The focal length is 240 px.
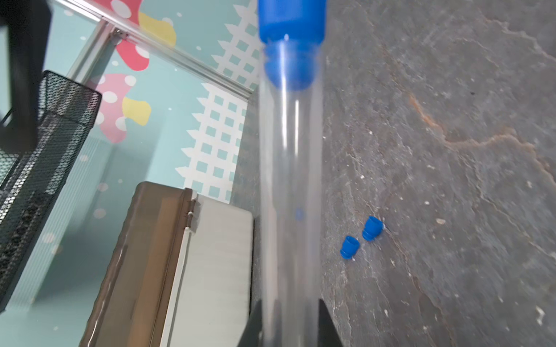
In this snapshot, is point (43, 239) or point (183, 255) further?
point (43, 239)

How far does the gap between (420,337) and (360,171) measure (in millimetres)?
163

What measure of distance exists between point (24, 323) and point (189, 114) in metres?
0.563

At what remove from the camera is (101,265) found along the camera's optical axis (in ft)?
1.786

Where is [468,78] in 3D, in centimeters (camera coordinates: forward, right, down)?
(21.2, 17.2, -8.0)

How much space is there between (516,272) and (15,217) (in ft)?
1.907

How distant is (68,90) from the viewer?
47.0 centimetres

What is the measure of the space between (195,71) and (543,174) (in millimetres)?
876

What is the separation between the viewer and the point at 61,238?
52.6 cm

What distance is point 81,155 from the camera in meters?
0.594

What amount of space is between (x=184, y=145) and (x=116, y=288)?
0.462 metres

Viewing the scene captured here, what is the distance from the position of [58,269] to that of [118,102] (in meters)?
0.398

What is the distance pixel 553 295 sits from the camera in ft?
0.429

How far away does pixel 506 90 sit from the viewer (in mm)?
182

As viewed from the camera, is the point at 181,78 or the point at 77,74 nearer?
the point at 77,74

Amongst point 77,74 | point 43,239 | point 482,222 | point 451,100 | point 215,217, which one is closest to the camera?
point 482,222

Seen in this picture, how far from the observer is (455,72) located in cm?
22.4

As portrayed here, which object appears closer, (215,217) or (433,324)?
(433,324)

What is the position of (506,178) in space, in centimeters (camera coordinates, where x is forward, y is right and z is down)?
(16.6, 16.3, 0.4)

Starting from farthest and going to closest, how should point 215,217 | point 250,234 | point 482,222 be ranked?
point 250,234 → point 215,217 → point 482,222

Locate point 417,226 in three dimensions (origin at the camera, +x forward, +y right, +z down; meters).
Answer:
(0.211, 0.125, 0.044)

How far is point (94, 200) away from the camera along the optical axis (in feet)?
1.895

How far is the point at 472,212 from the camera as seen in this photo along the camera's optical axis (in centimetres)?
17.8
